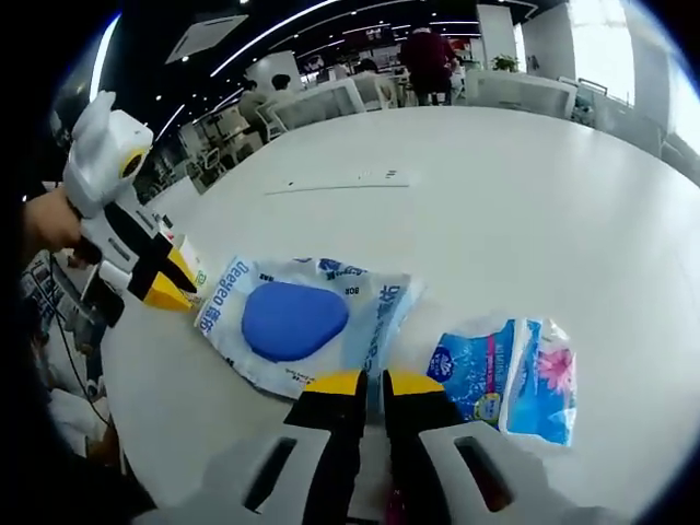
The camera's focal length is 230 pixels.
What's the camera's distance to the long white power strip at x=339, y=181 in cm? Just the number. 38.5
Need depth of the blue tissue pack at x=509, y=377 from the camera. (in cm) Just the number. 10.2
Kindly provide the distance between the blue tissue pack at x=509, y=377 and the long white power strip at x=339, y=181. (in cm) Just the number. 37.8
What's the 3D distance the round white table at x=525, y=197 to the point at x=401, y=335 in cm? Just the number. 24.7
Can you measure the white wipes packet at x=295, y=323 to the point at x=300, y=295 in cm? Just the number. 2.9
